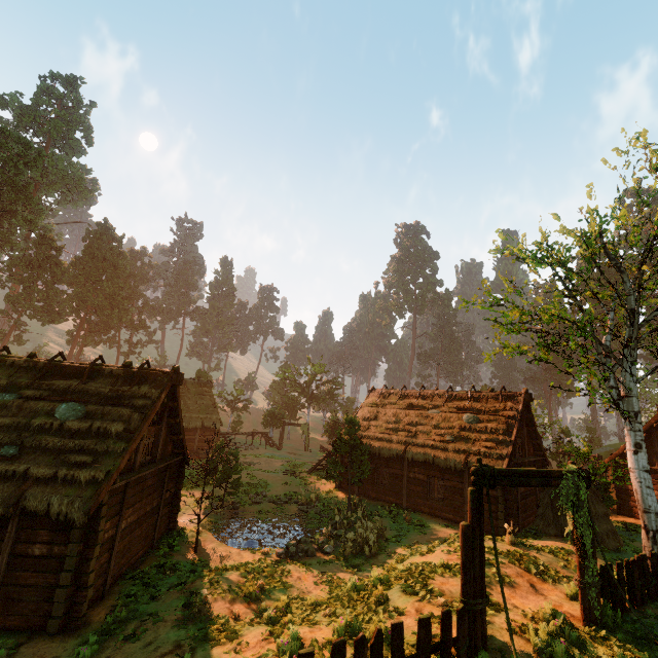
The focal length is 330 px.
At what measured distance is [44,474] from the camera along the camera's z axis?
1020 centimetres

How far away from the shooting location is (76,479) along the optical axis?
10359mm

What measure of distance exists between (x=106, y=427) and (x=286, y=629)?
8938 millimetres

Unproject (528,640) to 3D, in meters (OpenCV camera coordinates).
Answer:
(4.49, 6.98, 7.39)

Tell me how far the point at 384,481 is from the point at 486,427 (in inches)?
310

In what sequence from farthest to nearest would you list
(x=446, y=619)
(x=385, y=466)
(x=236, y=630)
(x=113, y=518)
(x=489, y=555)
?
1. (x=385, y=466)
2. (x=489, y=555)
3. (x=113, y=518)
4. (x=236, y=630)
5. (x=446, y=619)

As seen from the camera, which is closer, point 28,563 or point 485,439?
point 28,563

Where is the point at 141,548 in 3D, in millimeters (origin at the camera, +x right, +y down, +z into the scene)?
(-7904, 9247, 13859)

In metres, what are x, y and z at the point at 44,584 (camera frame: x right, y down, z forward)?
(-8.24, 7.41, 9.54)

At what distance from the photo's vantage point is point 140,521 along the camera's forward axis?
1348 cm

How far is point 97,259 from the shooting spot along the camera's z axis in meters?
51.9

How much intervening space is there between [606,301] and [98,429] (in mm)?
79040

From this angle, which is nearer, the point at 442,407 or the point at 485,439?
the point at 485,439

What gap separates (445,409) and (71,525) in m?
20.8

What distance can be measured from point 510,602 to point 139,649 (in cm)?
1007

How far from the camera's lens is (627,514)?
2392 centimetres

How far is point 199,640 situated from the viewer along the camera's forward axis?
869 cm

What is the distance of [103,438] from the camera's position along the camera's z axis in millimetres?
11695

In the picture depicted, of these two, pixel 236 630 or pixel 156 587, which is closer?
pixel 236 630

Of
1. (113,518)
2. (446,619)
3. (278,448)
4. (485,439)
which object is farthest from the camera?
(278,448)

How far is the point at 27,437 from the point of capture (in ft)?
36.4

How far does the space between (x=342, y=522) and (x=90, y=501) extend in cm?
1384

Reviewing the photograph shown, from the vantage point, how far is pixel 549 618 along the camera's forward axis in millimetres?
7980
